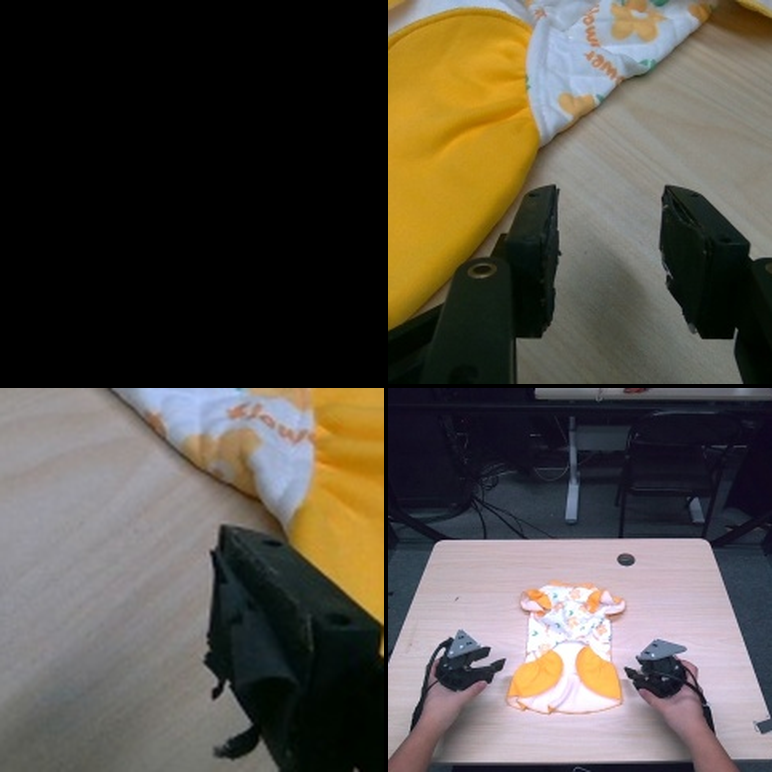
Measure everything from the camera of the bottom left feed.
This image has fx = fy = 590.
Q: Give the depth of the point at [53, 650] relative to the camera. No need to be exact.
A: 13 centimeters
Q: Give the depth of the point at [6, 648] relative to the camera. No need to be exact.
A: 13 centimeters
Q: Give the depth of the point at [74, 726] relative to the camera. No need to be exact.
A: 12 centimeters
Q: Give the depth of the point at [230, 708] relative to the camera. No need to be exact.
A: 13 centimeters
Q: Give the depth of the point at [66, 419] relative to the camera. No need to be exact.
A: 16 centimeters
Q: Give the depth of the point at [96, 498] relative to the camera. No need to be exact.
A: 15 centimeters
